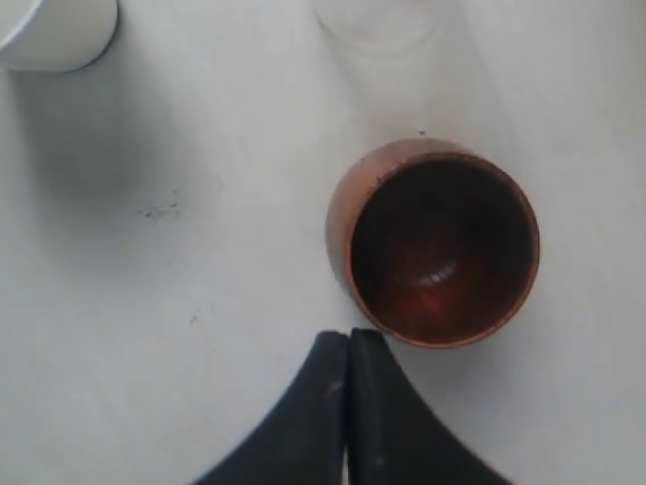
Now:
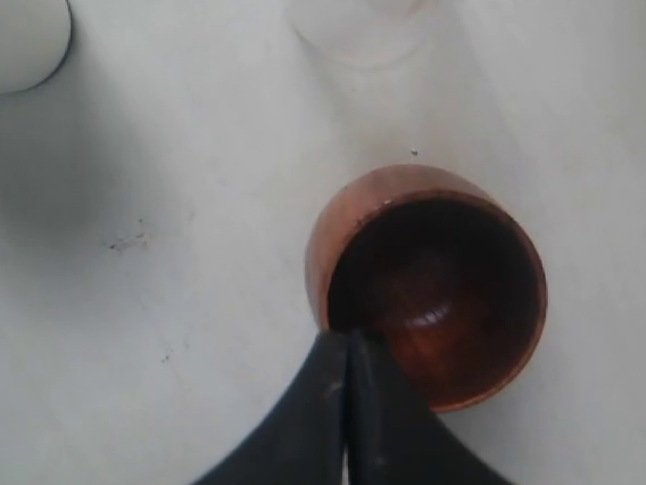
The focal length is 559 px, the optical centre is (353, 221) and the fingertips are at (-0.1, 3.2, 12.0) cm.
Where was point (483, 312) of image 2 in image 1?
[482, 270]
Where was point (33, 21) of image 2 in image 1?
[90, 7]
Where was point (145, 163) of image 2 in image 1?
[178, 139]
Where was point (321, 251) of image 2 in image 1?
[343, 209]
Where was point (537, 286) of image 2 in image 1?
[531, 236]
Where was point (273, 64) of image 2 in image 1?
[296, 50]
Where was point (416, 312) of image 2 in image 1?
[423, 273]
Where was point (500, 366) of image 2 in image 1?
[496, 309]
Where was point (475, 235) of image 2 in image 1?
[477, 199]
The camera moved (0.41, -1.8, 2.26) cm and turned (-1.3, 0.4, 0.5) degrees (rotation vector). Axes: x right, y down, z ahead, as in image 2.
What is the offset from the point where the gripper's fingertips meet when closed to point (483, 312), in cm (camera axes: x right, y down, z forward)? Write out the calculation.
In image 1: (482, 270)
Lens distortion: small
Corrected for the turn = (482, 270) rotated by (1.3, -0.4, -0.5) degrees = (478, 256)
Disparity in y = 256 - 312 = -56 px
Pixels from centre = 256 - 221 = 35 px
Depth = (focal length * move down - pixels from centre * move ahead) / disparity = (559 * (-1.8) - 35 * 2.26) / (-56) = (-1006.2 - 79.1) / (-56) = -1085.3 / (-56) = 19.4 cm
Right of the camera = (x - centre x) * depth / focal length = (483 - 353) * 19.4 / 559 = 4.5 cm
Down from the camera = (y - centre y) * depth / focal length = (312 - 221) * 19.4 / 559 = 3.2 cm
From the fingertips = (right, down, depth) - fingertips = (4.5, 3.2, 19.4) - (-0.1, 3.2, 12.0) = (4.6, 0.0, 7.4) cm
Between the fingers? no
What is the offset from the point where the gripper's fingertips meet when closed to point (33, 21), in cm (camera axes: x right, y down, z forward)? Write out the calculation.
In image 1: (90, 7)
Lens distortion: small
Corrected for the turn = (90, 7) rotated by (1.3, -0.4, -0.5) degrees = (81, -6)
Disparity in x = 81 - 33 = 48 px
Pixels from centre = 81 - 353 = -272 px
Depth = (focal length * move right - pixels from centre * move ahead) / disparity = (559 * 0.41 - (-272) * 2.26) / 48 = (229.19 - (-614.72)) / 48 = 843.91 / 48 = 17.6 cm
Right of the camera ~ -9.9 cm
Down from the camera ~ -6.2 cm
From the fingertips = (right, down, depth) - fingertips = (-9.9, -6.2, 17.6) - (-0.1, 3.2, 12.0) = (-9.8, -9.4, 5.6) cm
Between the fingers? no
